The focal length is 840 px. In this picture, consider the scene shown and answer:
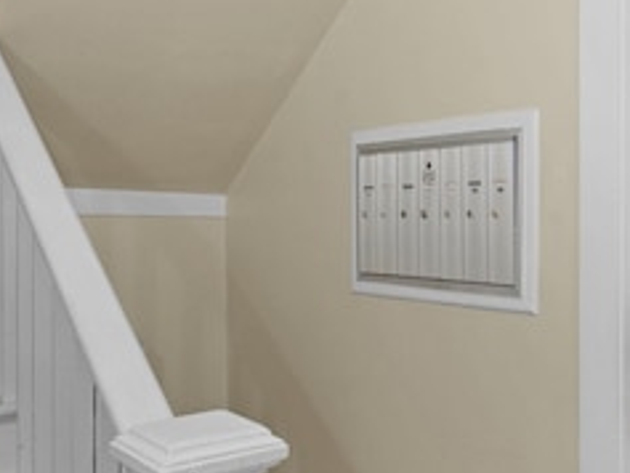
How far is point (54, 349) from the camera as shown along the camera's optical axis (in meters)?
1.65

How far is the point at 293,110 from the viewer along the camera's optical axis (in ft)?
9.43

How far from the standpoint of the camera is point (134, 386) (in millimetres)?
1382

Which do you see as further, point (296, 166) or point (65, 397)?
point (296, 166)

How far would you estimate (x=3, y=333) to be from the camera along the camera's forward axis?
1958 mm

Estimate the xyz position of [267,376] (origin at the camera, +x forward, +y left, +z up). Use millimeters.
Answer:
(3083, 153, -499)

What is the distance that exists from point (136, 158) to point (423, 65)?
1.14 meters

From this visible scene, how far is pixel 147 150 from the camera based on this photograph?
298 centimetres

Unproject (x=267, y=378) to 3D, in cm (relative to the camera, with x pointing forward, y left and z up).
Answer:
(308, 15, -51)

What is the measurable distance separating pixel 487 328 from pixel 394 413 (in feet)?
1.59

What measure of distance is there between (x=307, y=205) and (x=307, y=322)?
393mm

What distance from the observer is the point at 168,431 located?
4.05ft

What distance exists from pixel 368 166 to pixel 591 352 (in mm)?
982

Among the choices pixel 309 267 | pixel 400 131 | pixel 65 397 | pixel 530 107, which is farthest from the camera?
pixel 309 267

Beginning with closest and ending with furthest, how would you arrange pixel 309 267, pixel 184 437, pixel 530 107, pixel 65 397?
1. pixel 184 437
2. pixel 65 397
3. pixel 530 107
4. pixel 309 267

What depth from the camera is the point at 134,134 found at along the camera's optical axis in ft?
9.45

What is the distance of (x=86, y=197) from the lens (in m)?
3.11

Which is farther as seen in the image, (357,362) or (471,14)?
(357,362)

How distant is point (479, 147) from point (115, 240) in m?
1.53

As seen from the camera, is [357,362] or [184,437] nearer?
[184,437]

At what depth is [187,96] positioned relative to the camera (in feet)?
9.14

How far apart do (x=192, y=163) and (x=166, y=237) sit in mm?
310

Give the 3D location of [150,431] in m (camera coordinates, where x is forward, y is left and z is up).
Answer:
(1.25, 0.22, -0.27)
